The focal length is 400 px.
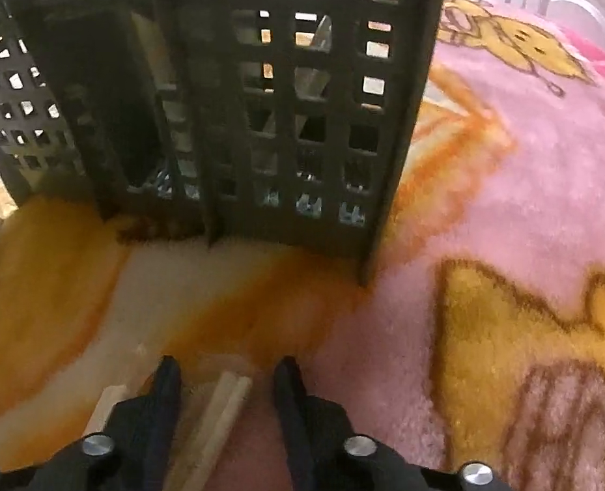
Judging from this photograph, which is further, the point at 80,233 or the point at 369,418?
the point at 80,233

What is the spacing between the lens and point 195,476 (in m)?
0.10

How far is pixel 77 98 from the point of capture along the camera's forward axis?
0.11 metres

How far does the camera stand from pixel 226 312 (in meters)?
0.13

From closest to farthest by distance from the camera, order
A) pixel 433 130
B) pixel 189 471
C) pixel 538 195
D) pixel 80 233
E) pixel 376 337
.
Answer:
pixel 189 471 → pixel 376 337 → pixel 80 233 → pixel 538 195 → pixel 433 130

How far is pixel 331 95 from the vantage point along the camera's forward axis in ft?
0.31

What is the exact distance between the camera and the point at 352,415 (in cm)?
11.1

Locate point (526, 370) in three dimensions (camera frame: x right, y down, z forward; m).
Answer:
(0.081, 0.041, 0.120)

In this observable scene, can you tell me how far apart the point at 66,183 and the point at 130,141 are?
4.5 centimetres

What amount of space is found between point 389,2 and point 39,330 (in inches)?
5.86

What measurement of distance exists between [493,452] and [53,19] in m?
0.18

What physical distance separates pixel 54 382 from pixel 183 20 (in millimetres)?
118

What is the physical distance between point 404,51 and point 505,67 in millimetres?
249

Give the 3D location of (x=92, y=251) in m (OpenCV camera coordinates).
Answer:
(-0.082, 0.002, 0.142)

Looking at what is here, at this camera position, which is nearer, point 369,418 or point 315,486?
point 315,486

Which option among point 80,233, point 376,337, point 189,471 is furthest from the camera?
point 80,233

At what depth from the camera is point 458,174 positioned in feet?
0.58

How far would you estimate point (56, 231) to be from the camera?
0.486 ft

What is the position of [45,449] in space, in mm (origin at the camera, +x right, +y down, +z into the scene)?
(-79, 65, 95)

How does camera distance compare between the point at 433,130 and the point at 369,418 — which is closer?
the point at 369,418

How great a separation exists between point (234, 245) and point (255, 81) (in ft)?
0.21

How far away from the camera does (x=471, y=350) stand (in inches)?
4.88

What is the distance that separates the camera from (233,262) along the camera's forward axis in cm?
14.1
